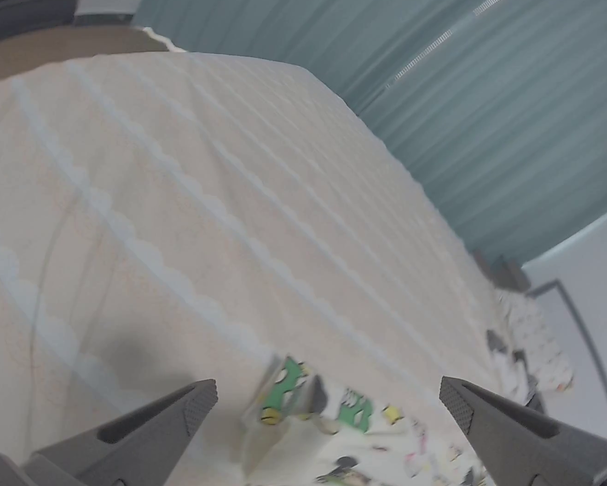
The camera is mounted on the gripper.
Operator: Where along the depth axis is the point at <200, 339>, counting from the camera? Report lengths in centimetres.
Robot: 14.3 cm
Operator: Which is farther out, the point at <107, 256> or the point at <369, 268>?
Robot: the point at <369, 268>
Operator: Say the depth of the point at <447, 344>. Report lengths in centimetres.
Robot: 37.8 cm
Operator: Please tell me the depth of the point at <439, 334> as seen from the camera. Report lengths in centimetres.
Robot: 37.3 cm
